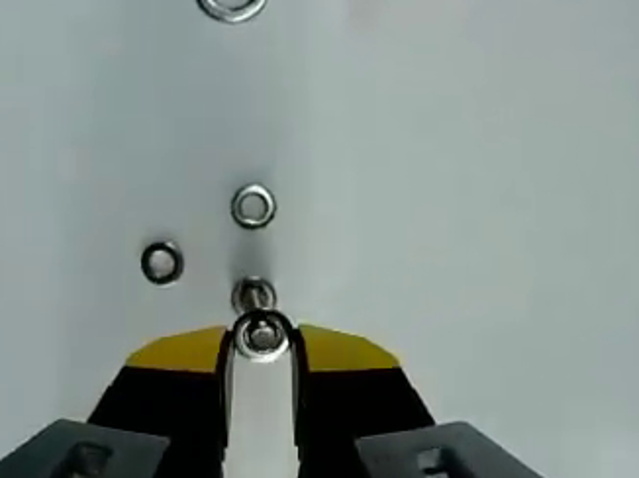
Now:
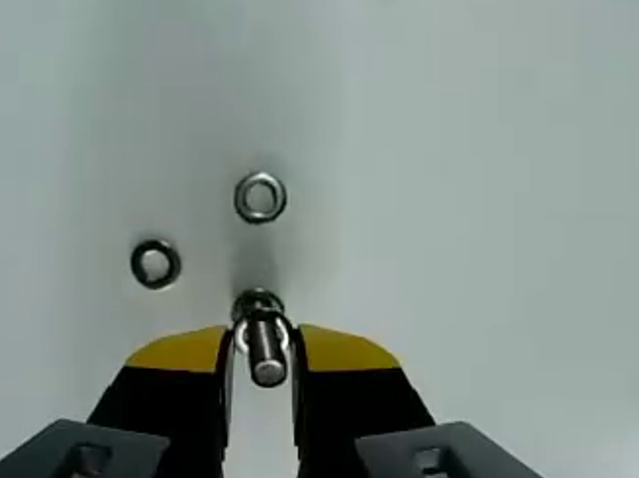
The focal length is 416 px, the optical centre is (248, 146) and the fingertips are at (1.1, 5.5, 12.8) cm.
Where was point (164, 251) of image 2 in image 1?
[170, 252]
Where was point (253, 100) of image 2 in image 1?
[249, 122]
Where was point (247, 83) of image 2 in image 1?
[244, 107]
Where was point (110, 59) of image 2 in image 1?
[123, 83]
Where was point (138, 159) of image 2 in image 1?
[147, 172]
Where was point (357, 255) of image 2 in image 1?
[340, 258]
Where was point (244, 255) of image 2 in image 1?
[239, 257]
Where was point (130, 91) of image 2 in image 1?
[140, 112]
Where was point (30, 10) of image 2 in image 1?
[50, 36]
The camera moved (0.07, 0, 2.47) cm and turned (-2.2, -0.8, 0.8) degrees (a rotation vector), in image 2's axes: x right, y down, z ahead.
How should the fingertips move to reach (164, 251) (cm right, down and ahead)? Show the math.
In image 1: (170, 252)
Lens distortion: small
Without the rotation = (170, 252) rotated by (2.2, 0.8, -0.8) degrees = (178, 236)
Shift in y = 236 - 251 = -15 px
Pixels from centre = 236 - 146 = 90 px
Depth = (focal length * move down - pixels from centre * move ahead) / shift = (416 * 0 - 90 * 2.47) / (-15) = (0 - 222.3) / (-15) = -222.3 / (-15) = 14.8 cm
Right of the camera ~ -3.1 cm
Down from the camera ~ 3.9 cm
From the fingertips = (right, down, depth) - fingertips = (-3.1, 3.9, 14.8) - (1.1, 5.5, 12.8) = (-4.2, -1.6, 2.0) cm
Between the fingers? no
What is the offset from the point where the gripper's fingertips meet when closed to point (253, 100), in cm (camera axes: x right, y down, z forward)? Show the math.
In image 1: (249, 122)
Lens distortion: small
Without the rotation = (249, 122) rotated by (2.2, 0.8, -0.8) degrees = (254, 106)
Shift in y = 106 - 100 = 6 px, too small to triangulate
Depth ~ 16.2 cm
Right of the camera = (x - centre x) * depth / focal length = (253 - 248) * 16.2 / 416 = 0.2 cm
Down from the camera = (y - centre y) * depth / focal length = (100 - 146) * 16.2 / 416 = -1.8 cm
From the fingertips = (right, down, depth) - fingertips = (0.2, -1.8, 16.2) - (1.1, 5.5, 12.8) = (-0.9, -7.3, 3.4) cm
Between the fingers? no
